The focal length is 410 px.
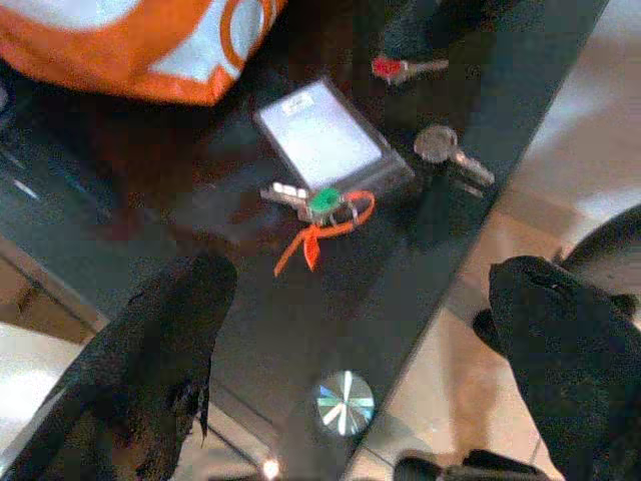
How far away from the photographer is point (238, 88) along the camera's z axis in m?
0.286

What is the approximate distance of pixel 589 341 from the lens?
2.57 inches

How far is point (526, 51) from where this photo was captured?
0.267m

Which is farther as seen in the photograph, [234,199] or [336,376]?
[234,199]

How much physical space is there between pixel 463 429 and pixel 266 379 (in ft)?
1.964

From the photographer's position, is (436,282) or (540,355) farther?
(436,282)

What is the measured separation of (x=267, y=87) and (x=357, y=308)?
0.544 ft

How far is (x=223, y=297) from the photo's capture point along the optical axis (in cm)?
9.6

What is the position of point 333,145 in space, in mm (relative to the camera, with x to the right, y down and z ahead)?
(6, -59, 250)

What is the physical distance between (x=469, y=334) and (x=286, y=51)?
611 mm

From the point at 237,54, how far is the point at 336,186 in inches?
5.14

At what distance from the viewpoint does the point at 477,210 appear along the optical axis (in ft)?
0.759

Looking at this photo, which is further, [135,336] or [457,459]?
[457,459]

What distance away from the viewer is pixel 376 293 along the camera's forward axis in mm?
220

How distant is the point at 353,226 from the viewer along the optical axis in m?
0.234

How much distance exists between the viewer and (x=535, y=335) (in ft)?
0.261

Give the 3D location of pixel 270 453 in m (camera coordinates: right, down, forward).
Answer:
(-0.025, 0.101, 0.196)

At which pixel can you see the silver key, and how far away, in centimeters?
(446, 151), 24.4 centimeters
